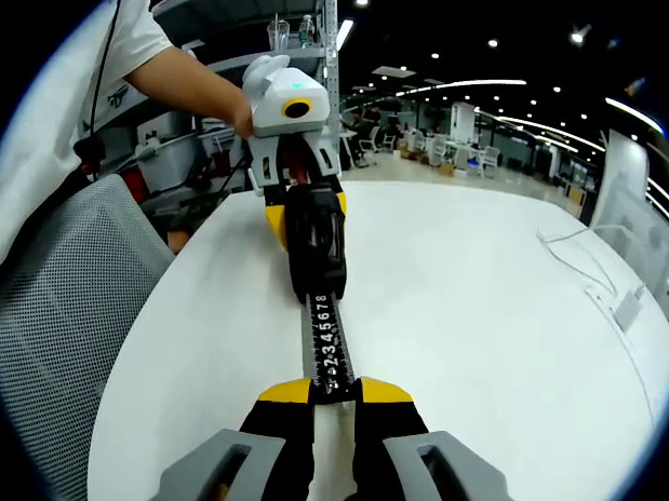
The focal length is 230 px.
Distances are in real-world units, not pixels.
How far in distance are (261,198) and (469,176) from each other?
12.871ft

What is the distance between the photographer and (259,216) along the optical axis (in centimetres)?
34.0

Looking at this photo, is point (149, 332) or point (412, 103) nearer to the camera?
point (149, 332)

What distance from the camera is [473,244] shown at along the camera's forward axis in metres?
0.269

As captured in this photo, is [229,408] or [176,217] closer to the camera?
[229,408]

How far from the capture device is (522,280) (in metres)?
0.203

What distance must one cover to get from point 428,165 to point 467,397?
4.290m

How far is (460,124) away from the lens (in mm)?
3865

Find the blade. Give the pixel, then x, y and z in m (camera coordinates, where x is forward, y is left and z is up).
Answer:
[328,342], at (0.131, 0.004, -0.056)

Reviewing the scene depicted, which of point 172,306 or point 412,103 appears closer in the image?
point 172,306

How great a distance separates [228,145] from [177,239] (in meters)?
0.594

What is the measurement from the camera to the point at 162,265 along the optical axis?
249mm

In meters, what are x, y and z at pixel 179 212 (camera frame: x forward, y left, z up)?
(1.289, 1.049, 0.278)

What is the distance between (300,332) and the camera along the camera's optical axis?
157mm

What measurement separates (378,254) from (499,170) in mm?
5152

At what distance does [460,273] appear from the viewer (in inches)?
8.48

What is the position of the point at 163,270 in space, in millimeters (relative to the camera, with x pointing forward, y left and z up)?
(247, 232, -23)

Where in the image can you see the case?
[317, 242]

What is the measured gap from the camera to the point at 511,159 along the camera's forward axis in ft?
11.955
